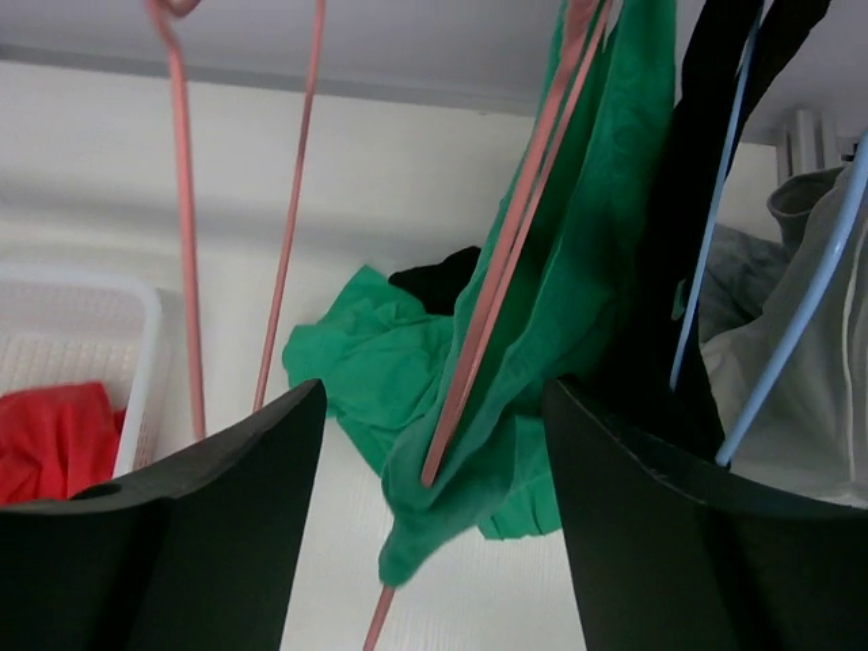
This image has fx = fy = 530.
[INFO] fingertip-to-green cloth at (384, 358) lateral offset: left 45 mm
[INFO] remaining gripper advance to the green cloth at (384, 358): 206 mm
